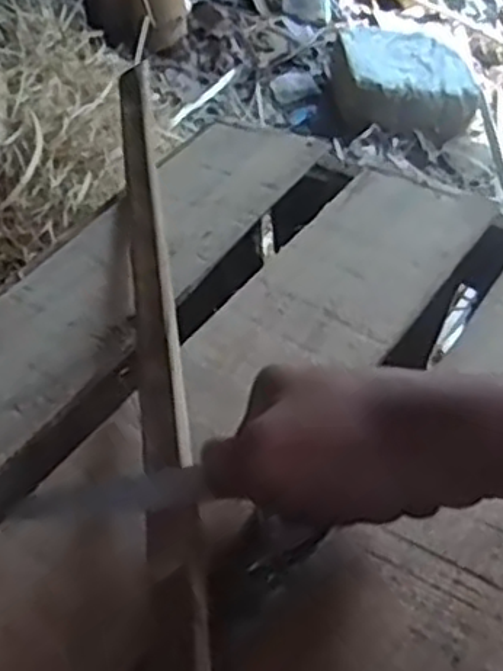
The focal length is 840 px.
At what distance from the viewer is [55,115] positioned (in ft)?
3.35

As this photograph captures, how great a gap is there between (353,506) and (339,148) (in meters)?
0.98

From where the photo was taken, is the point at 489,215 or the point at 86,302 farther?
the point at 489,215

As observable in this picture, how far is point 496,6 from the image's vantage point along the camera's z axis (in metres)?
1.57

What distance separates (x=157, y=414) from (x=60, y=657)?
112mm

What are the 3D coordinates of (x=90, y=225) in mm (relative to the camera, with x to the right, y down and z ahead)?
(-105, -71, 543)

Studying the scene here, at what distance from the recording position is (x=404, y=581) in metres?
0.36

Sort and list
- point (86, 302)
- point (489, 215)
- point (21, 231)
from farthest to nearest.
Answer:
point (21, 231) > point (489, 215) > point (86, 302)

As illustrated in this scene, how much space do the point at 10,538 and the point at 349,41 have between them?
110.4 centimetres

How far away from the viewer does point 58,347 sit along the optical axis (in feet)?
1.51

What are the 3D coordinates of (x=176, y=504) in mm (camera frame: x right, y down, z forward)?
(-32, 71, 355)

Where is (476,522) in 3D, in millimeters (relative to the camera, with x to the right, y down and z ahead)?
(101, 84, 382)

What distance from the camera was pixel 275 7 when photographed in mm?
1489

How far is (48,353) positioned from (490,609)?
10.12 inches

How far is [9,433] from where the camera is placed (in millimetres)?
422

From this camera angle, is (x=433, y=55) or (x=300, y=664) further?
(x=433, y=55)

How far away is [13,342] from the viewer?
46.5cm

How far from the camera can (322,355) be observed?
0.46m

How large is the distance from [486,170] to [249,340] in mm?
872

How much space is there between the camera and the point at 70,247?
52.7 cm

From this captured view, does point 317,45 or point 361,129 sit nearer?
point 361,129

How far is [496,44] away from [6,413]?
1.29 meters

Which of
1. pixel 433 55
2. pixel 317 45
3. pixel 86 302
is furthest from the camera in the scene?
pixel 317 45
